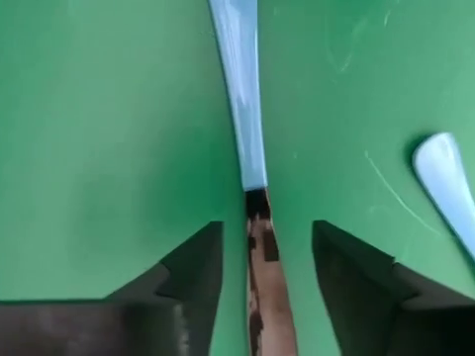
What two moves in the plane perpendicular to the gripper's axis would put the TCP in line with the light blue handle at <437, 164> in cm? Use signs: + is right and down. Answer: [6.6, -1.9]
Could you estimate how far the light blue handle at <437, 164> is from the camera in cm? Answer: 12.5
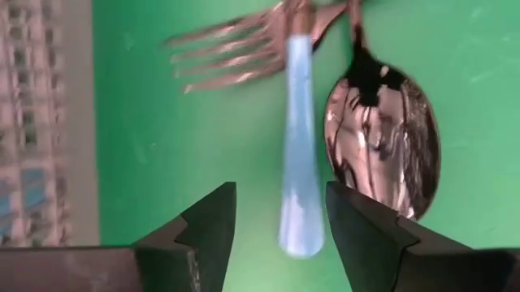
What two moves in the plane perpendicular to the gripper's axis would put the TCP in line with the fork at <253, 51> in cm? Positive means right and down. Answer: [-1.4, -5.6]
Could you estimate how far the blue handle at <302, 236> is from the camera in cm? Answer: 12.3
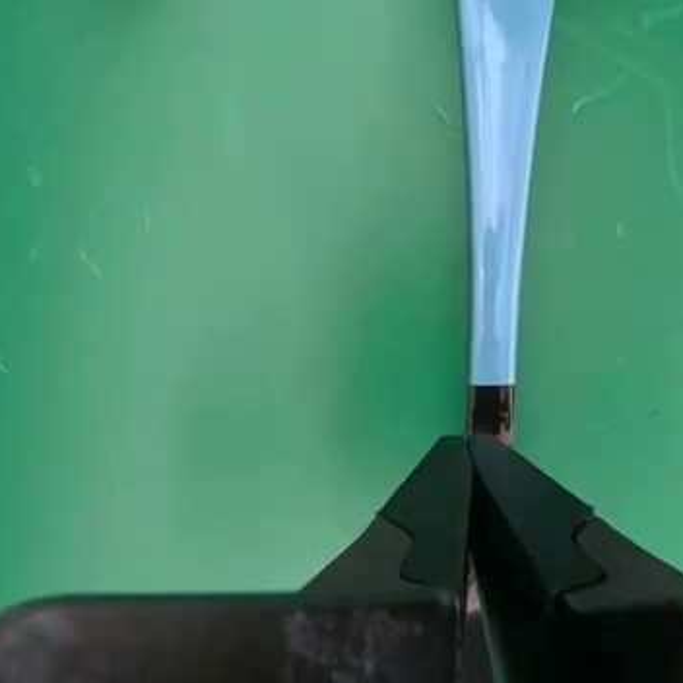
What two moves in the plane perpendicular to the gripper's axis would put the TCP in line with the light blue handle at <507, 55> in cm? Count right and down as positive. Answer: [0.6, -6.9]
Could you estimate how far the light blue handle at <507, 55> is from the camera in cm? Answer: 12.0
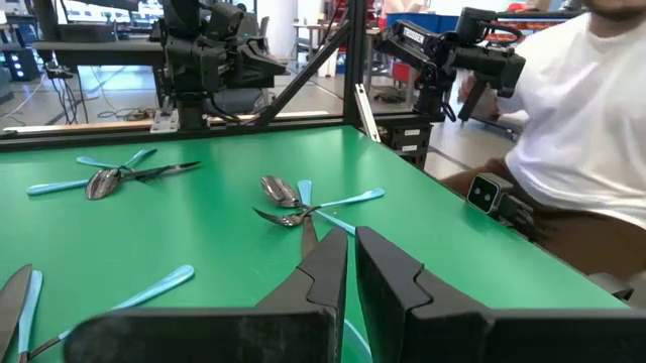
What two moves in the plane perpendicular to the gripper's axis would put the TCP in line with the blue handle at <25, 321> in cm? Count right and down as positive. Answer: [-24.7, 13.2]
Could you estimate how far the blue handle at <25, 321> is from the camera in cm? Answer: 25.5
